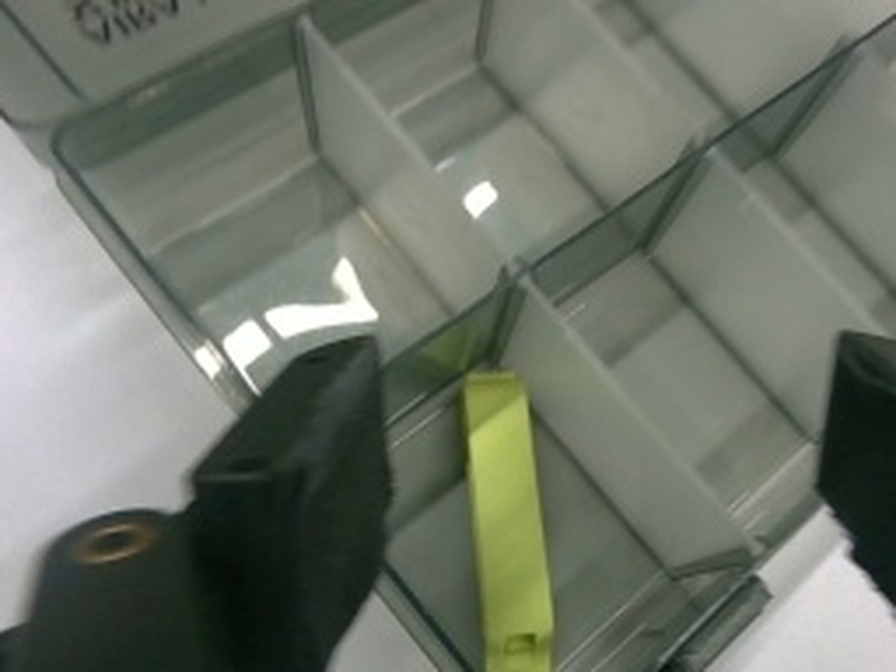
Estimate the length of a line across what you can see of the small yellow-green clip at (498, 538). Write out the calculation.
Real size ~ 1.4 cm
Opposite edges: (474, 541), (544, 535)
Size in pixels = sqrt((544 - 474)**2 + (541 - 535)**2) = 70 px
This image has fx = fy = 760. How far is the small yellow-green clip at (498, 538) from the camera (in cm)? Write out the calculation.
Distance from the camera = focal length * real size / size in pixels = 760 * 1.4 / 70 = 15.2 cm
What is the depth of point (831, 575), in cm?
17.2
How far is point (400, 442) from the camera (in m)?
0.160
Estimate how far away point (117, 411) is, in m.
0.152
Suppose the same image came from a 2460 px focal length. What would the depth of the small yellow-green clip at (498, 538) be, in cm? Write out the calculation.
Distance from the camera = focal length * real size / size in pixels = 2460 * 1.4 / 70 = 49.2 cm
